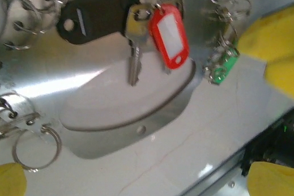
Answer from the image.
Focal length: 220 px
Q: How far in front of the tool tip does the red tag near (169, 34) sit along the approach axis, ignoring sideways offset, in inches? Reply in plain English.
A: The forward offset of the red tag near (169, 34) from the gripper's fingertips along the approach axis is 3.1 inches.
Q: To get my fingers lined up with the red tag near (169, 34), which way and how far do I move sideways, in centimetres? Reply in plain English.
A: Laterally, the red tag near (169, 34) lies away from the gripper tips by 2.2 centimetres to the right.
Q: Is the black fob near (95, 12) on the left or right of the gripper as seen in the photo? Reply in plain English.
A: Horizontally, the black fob near (95, 12) is offset from the gripper to the left.
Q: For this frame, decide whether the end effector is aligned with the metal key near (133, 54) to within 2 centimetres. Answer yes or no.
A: no
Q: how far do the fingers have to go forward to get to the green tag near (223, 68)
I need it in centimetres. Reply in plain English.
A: The forward offset of the green tag near (223, 68) from the gripper's fingertips along the approach axis is 12.7 centimetres.
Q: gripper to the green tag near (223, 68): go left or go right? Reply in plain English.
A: The lateral correction needed for the green tag near (223, 68) is to the right.
